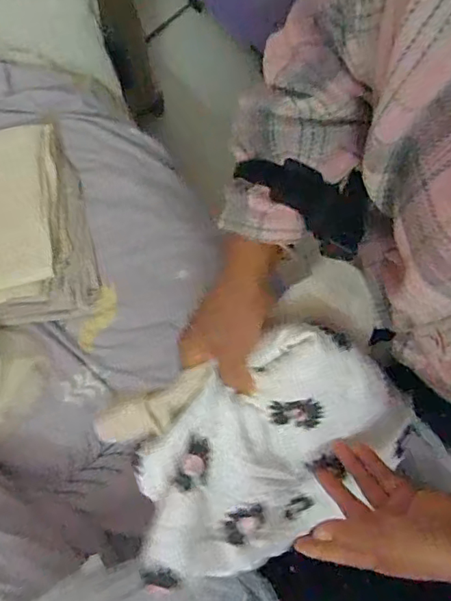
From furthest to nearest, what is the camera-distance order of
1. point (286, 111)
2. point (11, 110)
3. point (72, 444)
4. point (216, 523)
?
point (11, 110) → point (72, 444) → point (216, 523) → point (286, 111)

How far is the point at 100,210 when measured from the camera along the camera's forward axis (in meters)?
0.882

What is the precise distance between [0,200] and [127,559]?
0.585 m

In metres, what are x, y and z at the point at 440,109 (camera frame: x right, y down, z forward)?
(0.112, -0.100, 0.273)

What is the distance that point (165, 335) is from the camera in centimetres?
86.2

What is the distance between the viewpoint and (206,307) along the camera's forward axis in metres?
0.447

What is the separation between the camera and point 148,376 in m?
0.854

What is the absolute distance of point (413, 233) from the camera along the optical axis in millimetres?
310

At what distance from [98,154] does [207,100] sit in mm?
759

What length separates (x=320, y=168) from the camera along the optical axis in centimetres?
41.2

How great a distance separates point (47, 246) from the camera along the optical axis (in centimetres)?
83.3

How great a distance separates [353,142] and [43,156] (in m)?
0.629

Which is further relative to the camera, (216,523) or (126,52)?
(126,52)

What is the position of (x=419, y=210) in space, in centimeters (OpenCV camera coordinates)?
(11.1, -5.2, 30.1)

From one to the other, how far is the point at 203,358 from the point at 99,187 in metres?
0.551

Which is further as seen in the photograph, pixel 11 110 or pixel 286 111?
pixel 11 110

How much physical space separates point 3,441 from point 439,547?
2.127 ft

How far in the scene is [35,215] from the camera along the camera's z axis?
0.850 meters

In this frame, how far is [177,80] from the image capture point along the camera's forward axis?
1.546 metres

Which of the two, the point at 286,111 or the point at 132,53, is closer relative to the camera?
the point at 286,111

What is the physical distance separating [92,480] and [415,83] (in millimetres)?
729

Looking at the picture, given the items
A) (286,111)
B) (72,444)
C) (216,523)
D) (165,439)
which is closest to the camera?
(286,111)

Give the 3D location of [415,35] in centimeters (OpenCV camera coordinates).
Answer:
(8.9, -12.4, 24.5)
